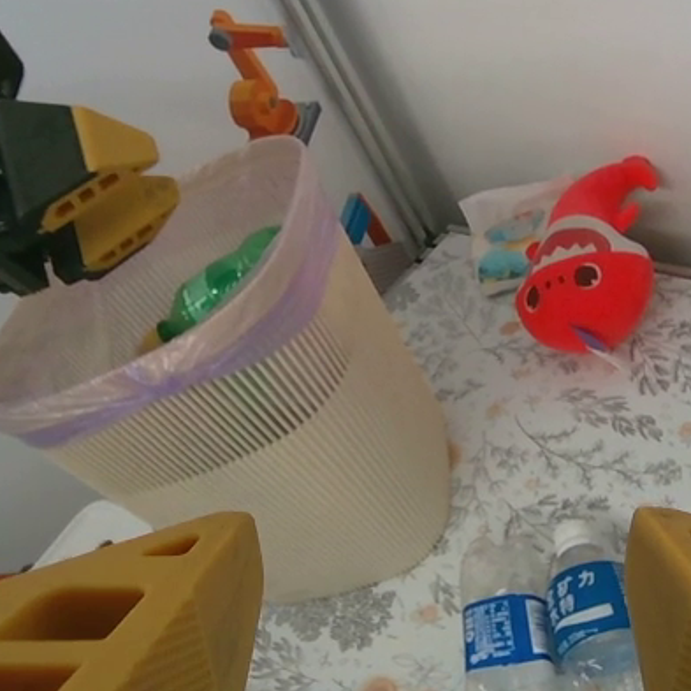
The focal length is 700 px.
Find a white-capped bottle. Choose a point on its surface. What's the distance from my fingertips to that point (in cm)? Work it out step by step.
Where the fingertips would meet: pixel (443, 544), depth ≈ 9.4 cm
White-capped bottle: pixel (510, 670), depth ≈ 42.8 cm
Ahead = object depth − fingertip depth = 42.8 − 9.4 = 33.4 cm
Right of the fingertips ≈ 4.4 cm
Down from the fingertips ≈ 20.1 cm
Total distance = √(ahead² + right² + down²) = √(33.4² + 4.4² + 20.1²) = 39.2 cm
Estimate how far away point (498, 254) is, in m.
0.753
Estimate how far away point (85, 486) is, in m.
0.727
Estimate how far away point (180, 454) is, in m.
0.414
